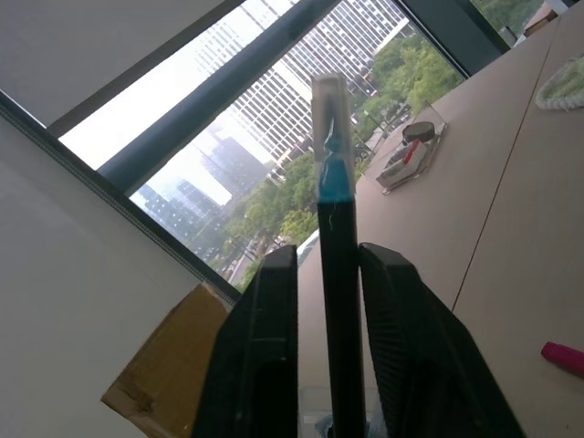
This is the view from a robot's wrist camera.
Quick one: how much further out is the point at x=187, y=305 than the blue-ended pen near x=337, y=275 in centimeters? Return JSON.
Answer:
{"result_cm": 29.2}
